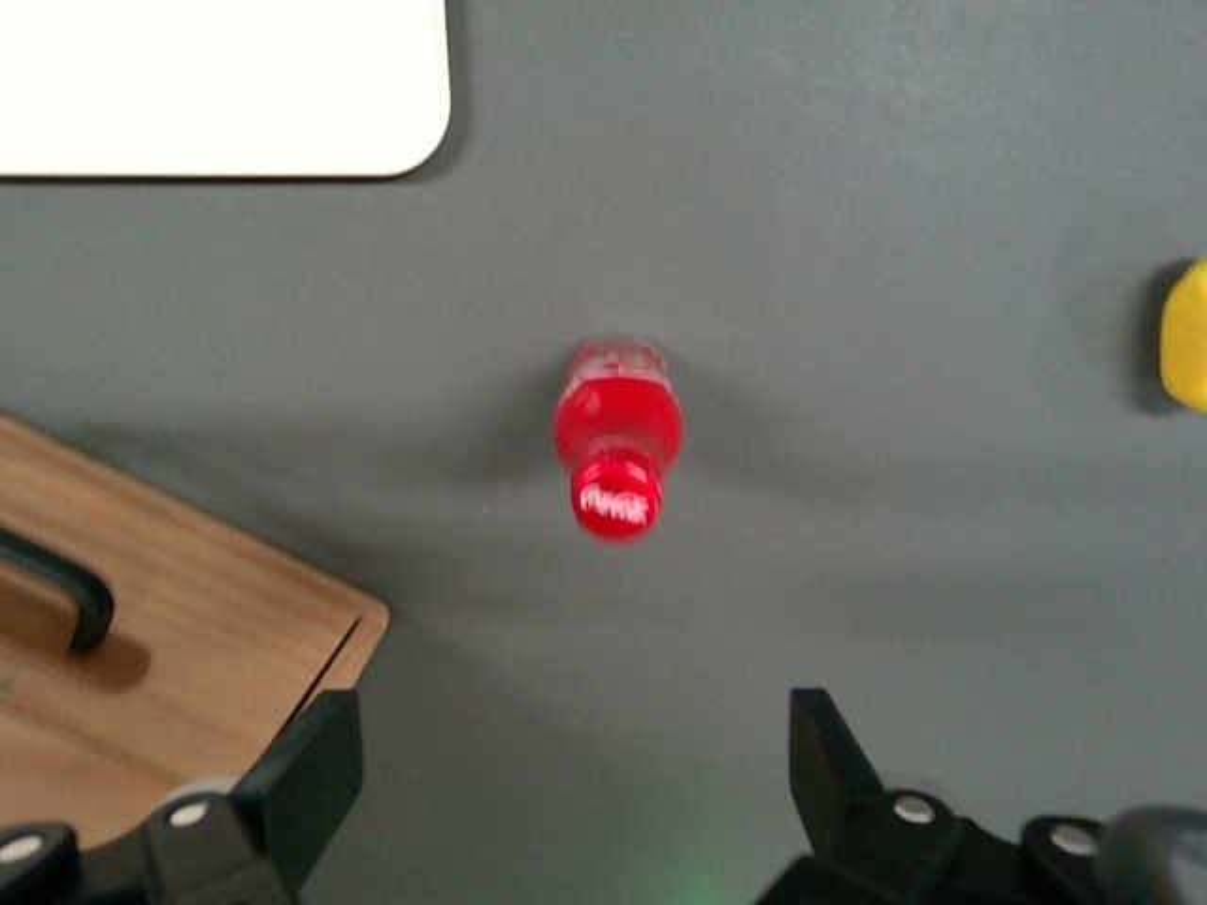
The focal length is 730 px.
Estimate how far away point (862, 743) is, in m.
0.466
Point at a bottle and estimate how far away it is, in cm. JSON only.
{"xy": [617, 423], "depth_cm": 25.8}
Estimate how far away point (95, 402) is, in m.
0.395
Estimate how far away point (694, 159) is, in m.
0.360
